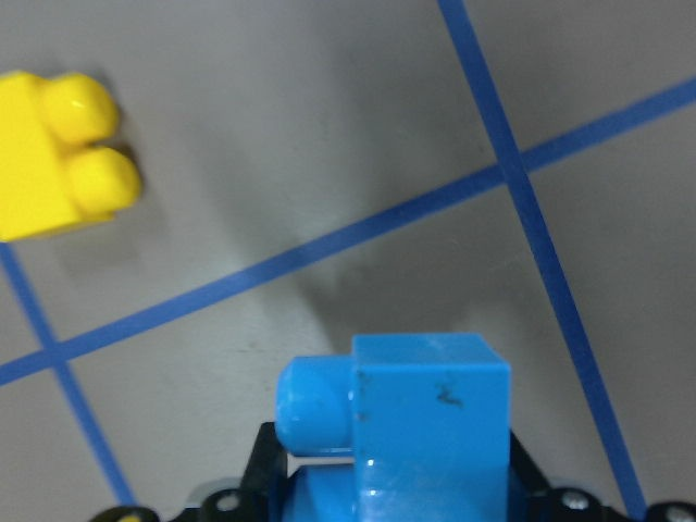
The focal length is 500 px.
the camera and point x=274, y=371 less than 0.6 meters apart? yes
Would you say point x=560, y=154 lies more than 0.15 meters from where the camera is? yes
What distance is point x=42, y=380 from the camera at, in m? Roughly is fine. roughly 0.25 meters
depth of point x=456, y=228
Report lengths in m. Roughly is fine. roughly 0.23 meters
I'm wondering how far point x=604, y=361 is from point x=59, y=33. Report lengths in m. Roughly is fine. roughly 0.29 meters
how far away is point x=604, y=361 from the camera in this shot
Report lengths in m. Roughly is fine. roughly 0.24 meters
